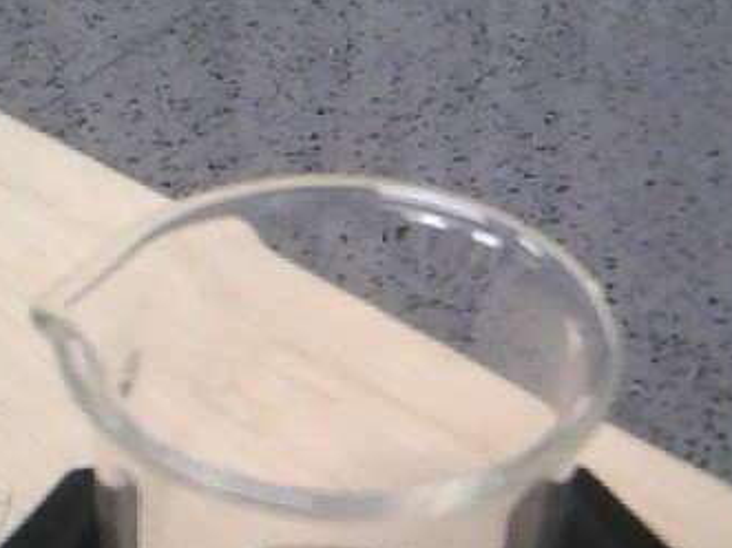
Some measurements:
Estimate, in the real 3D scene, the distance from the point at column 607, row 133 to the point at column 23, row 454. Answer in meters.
0.161 meters
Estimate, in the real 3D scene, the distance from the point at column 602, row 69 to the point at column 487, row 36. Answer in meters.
0.032 meters
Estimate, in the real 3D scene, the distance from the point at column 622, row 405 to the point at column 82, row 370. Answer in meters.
0.119 meters
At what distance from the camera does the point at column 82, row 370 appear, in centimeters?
11.1 centimeters
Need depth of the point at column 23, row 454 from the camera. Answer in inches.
6.6 inches
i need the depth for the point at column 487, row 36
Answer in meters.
0.295 meters
